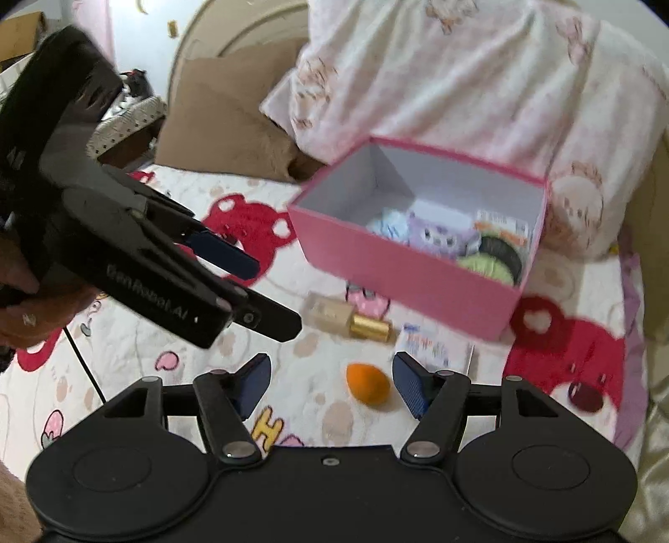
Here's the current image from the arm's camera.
Q1. The spot at x=510, y=204: how much farther than the spot at x=448, y=357? Answer in centimetres.
A1. The spot at x=510, y=204 is farther by 7.5 centimeters.

Q2. In this picture, how far from the camera is the spot at x=253, y=433? Answer in centimetres.
A2. 30.4 centimeters from the camera.

Q3. depth of the spot at x=469, y=116
Answer in centimetres.
A3. Approximately 37.5 centimeters.

Q4. Checking: how far is the spot at x=448, y=357 from the spot at x=253, y=433? Answer in centimetres.
A4. Estimated: 22.4 centimeters.

Q5. Report the depth value at the spot at x=139, y=83. Answer in centimetres.
A5. About 112.2 centimeters from the camera.

Q6. Report the depth value at the spot at x=563, y=493. Answer in centimetres.
A6. Roughly 3.5 centimeters from the viewpoint.

Q7. Depth of the spot at x=97, y=278 from the viewer? Answer in centimetres.
A7. The spot at x=97, y=278 sits about 9.0 centimeters away.

Q8. The spot at x=139, y=83 from the spot at x=510, y=204, distance? Answer in centimetres.
A8. They're about 174.1 centimeters apart.

